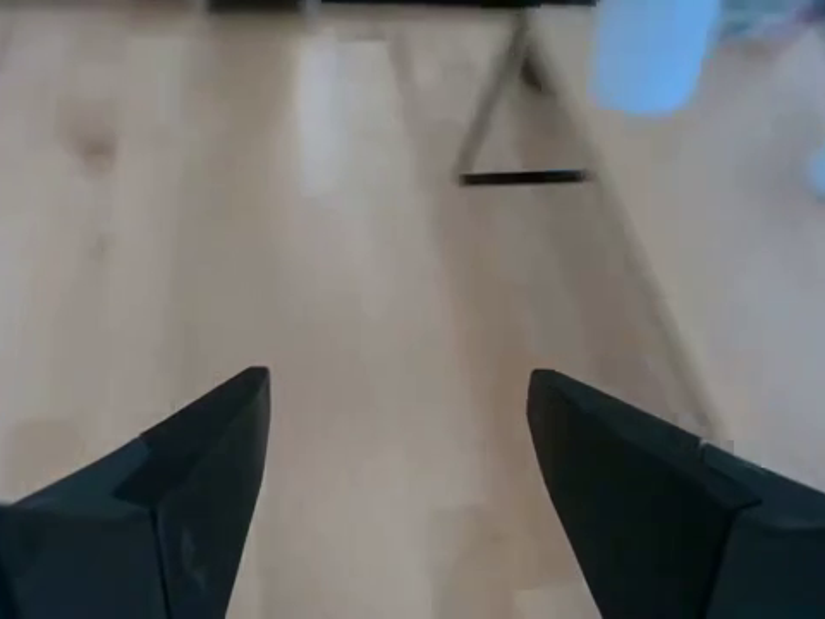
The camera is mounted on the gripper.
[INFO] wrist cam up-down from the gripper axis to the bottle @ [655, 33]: 7.3 centimeters up
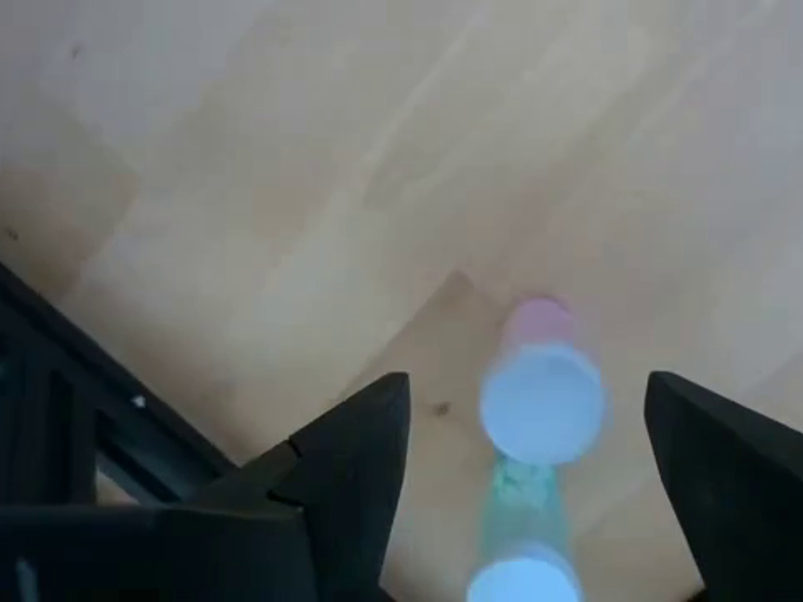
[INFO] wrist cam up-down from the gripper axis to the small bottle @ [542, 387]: 0.3 centimeters up
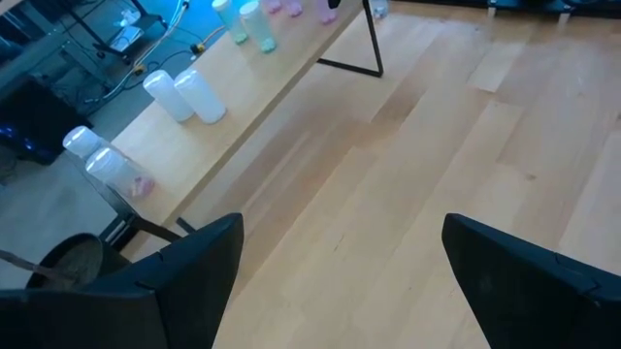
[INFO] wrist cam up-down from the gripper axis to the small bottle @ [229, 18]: 11.7 centimeters up
